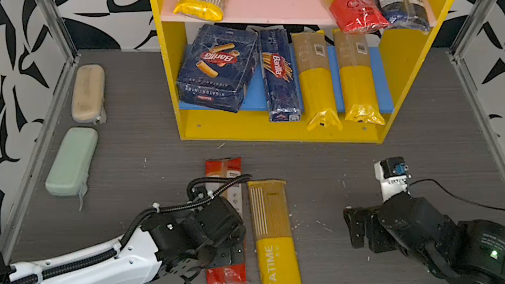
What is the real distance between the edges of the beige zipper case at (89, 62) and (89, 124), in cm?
18.2
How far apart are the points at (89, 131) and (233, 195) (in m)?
0.39
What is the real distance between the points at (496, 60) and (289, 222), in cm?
71.5
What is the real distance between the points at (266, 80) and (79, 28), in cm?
63.4
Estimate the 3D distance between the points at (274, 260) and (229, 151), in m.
0.28
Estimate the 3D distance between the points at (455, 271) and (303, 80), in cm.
52.6
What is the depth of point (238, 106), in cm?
89.7
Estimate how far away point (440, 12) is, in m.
0.71
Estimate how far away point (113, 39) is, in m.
1.24
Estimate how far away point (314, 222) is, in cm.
90.0
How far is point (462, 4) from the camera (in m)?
1.14
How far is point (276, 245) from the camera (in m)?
0.84
